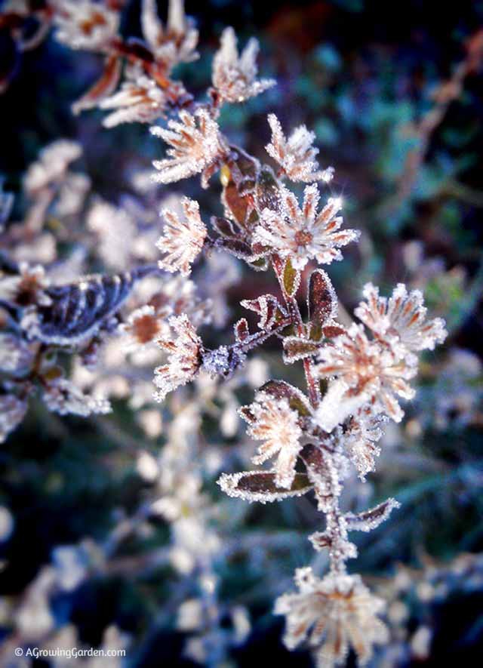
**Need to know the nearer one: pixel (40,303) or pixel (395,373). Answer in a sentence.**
Pixel (395,373) is closer to the camera.

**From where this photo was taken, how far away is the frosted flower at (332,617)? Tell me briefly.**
0.105m or so.

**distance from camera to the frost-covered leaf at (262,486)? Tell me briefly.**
About 0.104m from the camera.

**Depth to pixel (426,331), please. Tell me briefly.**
Approximately 0.100m.

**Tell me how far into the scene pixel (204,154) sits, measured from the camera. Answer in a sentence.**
It's roughly 0.111m from the lens.

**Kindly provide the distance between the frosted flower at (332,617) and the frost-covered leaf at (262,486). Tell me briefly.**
About 0.021m apart.

